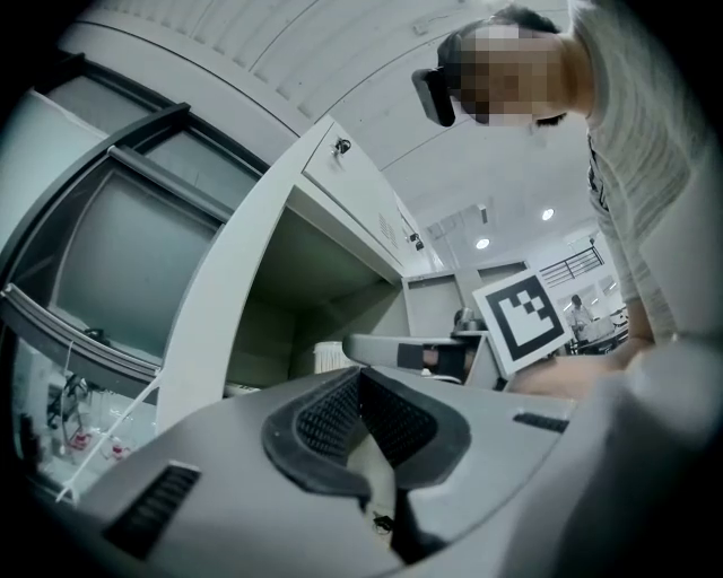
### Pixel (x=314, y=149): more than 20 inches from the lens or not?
no

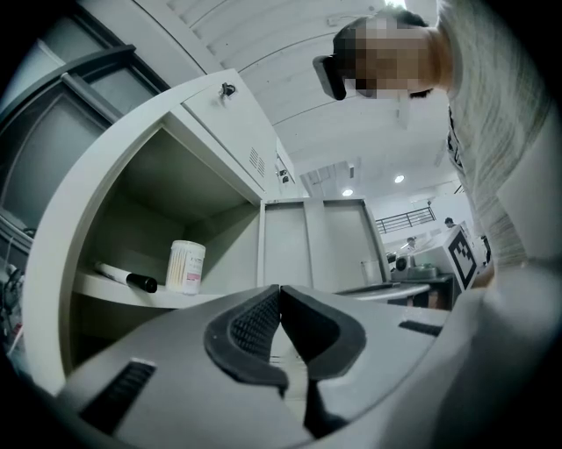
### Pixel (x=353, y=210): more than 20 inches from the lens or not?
no

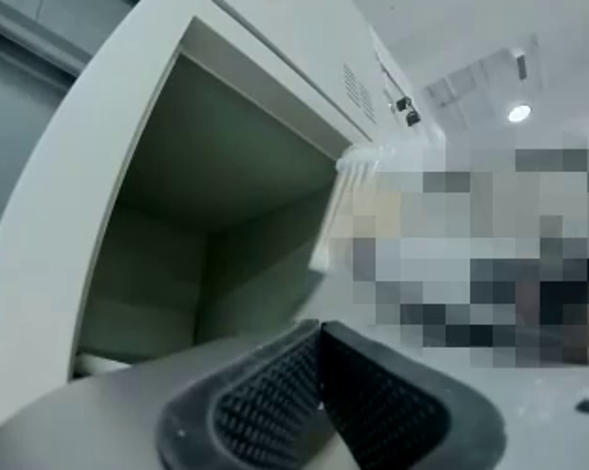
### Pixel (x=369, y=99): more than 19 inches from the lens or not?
no

